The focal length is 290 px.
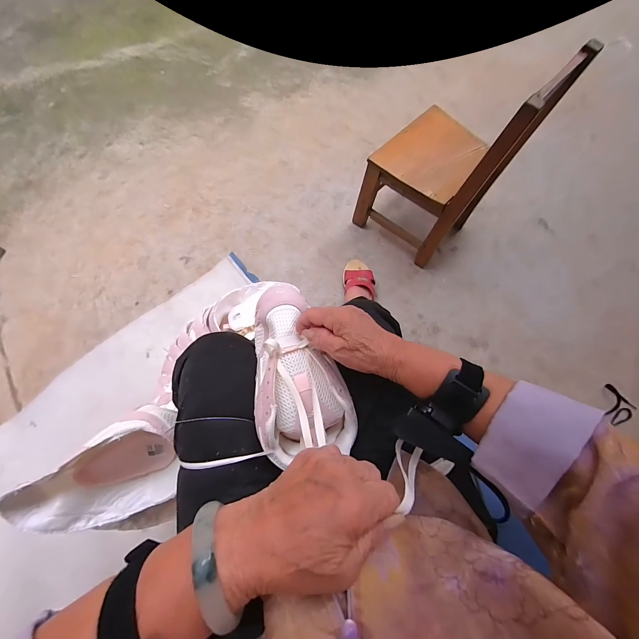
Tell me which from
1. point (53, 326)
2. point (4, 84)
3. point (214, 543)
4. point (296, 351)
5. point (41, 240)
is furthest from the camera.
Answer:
point (4, 84)

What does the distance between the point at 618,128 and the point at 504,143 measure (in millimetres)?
1116

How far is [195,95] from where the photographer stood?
111.9 cm

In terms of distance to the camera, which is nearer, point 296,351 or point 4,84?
point 296,351

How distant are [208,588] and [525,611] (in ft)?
0.587

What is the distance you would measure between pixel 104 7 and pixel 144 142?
0.920m

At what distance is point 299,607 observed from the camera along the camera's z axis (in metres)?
0.183

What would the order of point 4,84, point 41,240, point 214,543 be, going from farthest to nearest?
point 4,84 > point 41,240 > point 214,543

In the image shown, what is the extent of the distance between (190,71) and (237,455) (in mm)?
1494

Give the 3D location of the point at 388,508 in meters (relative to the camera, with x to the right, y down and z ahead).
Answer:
(0.045, 0.124, 0.189)

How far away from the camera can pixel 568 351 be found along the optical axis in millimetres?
889

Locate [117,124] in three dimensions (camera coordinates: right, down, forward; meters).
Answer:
(-0.742, -0.717, 1.061)

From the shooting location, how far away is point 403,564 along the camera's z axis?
0.218 m

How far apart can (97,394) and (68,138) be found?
0.966m

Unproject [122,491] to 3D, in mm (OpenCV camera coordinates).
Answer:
(-281, 246, 412)

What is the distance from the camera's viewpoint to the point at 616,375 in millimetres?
863

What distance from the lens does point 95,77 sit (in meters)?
1.152

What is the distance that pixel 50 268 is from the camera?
0.869 meters

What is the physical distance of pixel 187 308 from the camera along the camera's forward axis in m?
0.838

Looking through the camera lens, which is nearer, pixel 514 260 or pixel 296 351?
pixel 296 351

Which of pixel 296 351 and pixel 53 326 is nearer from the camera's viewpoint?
pixel 296 351

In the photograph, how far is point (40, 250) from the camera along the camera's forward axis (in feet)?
2.903

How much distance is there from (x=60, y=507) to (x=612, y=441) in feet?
1.916
